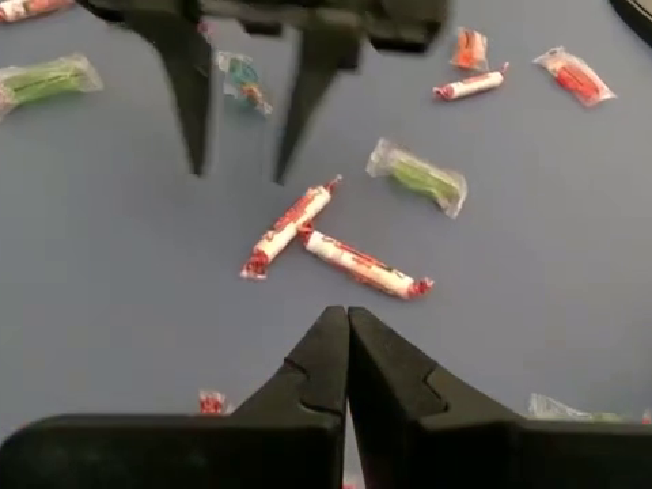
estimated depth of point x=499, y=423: 4cm
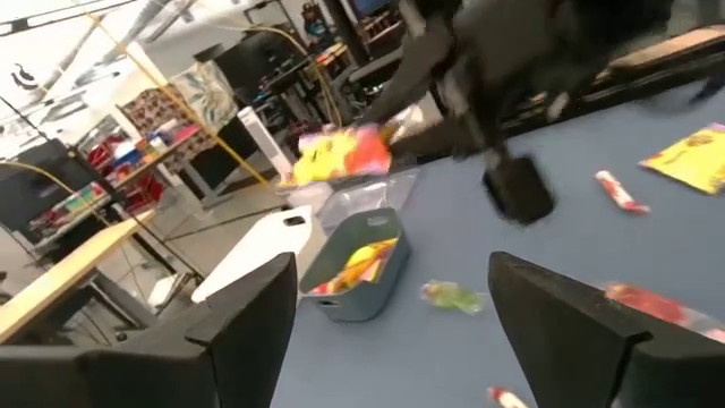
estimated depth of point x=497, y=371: 30cm
